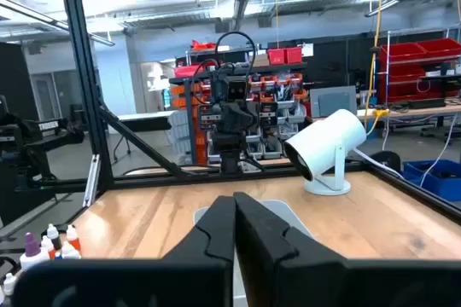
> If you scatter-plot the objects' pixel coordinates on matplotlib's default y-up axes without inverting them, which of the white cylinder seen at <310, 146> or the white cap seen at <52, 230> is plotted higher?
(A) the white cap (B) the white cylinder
A
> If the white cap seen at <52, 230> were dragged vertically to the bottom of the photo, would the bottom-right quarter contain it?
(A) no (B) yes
A
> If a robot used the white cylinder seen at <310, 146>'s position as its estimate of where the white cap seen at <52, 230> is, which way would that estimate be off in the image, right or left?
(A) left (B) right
B
